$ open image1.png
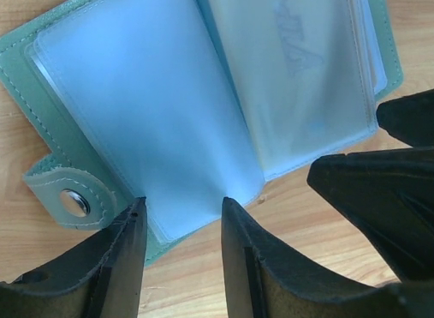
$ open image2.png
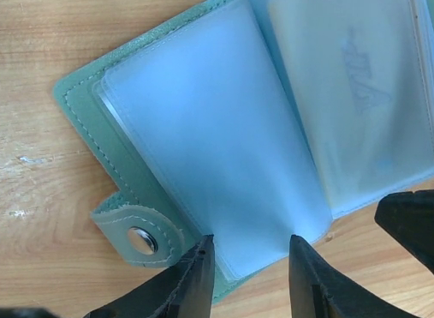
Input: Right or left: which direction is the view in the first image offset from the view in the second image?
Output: right
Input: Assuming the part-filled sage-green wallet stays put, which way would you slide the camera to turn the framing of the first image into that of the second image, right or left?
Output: left
